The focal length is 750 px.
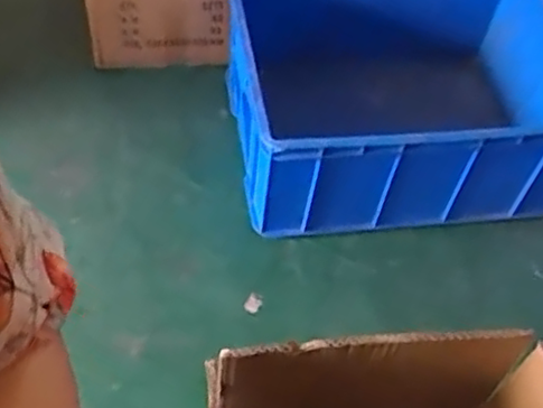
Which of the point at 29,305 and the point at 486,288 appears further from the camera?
the point at 486,288

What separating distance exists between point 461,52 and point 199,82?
0.502m

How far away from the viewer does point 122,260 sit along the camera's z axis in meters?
1.218

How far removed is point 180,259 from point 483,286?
49.3 centimetres

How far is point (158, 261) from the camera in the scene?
1220 millimetres

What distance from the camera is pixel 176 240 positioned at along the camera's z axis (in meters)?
1.240

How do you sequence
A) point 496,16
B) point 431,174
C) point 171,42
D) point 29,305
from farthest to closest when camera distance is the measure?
point 171,42
point 496,16
point 431,174
point 29,305

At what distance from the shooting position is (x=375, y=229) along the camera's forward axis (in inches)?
49.25

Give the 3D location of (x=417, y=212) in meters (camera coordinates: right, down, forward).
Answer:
(0.230, 0.014, 1.209)

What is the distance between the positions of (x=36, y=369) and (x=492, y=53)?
1137 mm

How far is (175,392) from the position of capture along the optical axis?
1.075m

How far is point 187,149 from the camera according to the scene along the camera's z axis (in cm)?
135.0

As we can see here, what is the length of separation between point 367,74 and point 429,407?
2.541 ft

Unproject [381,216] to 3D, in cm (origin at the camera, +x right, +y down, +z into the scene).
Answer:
(17.5, 2.2, 122.0)

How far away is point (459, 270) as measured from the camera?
4.086 feet

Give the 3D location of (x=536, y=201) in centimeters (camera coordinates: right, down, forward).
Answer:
(42.9, -0.3, 124.7)

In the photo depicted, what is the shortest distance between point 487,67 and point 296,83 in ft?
1.183

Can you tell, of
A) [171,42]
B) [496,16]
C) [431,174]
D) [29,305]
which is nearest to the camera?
[29,305]

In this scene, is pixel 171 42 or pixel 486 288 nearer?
pixel 486 288

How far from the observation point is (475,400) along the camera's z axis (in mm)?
740

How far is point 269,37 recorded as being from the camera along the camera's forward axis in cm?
143.7

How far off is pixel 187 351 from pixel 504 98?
67.1 centimetres
